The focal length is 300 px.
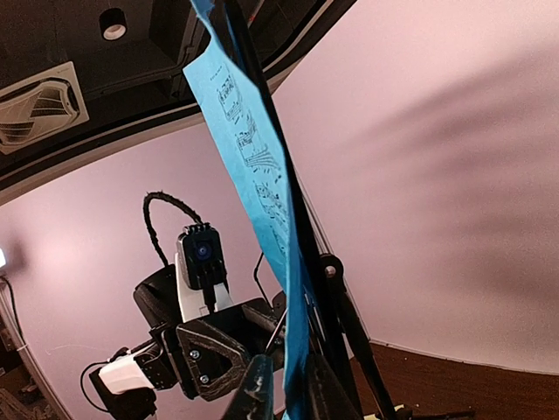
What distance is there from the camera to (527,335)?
1.499 feet

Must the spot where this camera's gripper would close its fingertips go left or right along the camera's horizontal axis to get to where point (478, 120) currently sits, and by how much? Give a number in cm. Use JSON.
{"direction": "right", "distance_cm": 35.0}

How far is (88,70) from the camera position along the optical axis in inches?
91.33

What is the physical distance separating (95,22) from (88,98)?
0.832 metres

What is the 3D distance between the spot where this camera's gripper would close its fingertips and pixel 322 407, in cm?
3.2

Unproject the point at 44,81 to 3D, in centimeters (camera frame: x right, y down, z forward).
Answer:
(-164.7, -86.8, 145.4)

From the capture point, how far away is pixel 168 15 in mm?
2355

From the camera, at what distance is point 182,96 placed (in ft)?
10.259

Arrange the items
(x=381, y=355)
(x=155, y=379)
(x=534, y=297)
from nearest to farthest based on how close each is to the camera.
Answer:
(x=155, y=379), (x=534, y=297), (x=381, y=355)

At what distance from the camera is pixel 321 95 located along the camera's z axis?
2.521 feet

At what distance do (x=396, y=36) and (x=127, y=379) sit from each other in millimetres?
785

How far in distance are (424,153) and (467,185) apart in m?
0.117

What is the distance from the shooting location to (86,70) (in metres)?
2.309

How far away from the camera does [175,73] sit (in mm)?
2876

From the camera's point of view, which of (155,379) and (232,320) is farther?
(155,379)

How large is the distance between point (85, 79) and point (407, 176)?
304.6 centimetres

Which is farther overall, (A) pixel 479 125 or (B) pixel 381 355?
(B) pixel 381 355

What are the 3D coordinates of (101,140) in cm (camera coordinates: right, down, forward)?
(-194.3, -71.9, 270.9)

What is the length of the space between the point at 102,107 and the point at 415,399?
3.467 meters

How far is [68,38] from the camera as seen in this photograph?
1.834m

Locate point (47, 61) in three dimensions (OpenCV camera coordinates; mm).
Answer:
(-1679, -1038, 1462)

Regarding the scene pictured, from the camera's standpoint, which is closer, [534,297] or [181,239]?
[181,239]

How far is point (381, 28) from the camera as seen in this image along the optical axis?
524 millimetres

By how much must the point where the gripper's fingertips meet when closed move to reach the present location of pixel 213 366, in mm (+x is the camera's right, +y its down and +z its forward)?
(-54, 64, 106)

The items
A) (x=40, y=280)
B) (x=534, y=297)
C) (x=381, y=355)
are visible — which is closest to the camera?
(x=534, y=297)

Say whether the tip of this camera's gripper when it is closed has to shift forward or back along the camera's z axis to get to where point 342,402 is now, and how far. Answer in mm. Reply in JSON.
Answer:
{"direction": "back", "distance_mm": 31}

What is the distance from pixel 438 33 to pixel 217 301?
0.561 meters
